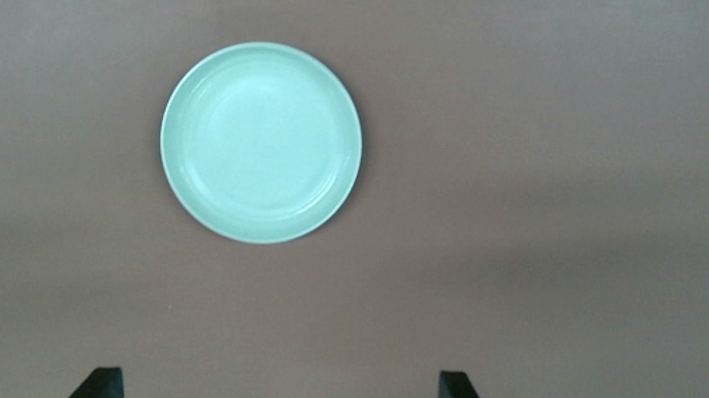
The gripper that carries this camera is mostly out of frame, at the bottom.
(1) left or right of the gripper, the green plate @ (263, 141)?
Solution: From the hand's current position, the green plate @ (263, 141) is to the left.
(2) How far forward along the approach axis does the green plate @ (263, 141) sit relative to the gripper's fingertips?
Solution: Only counting the approach direction, the green plate @ (263, 141) is forward of the fingertip plane by 15.5 inches.
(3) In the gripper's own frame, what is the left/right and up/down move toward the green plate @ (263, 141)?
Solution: The sideways and vertical offset from the gripper's axis to the green plate @ (263, 141) is 1.8 inches left and 2.5 inches up.
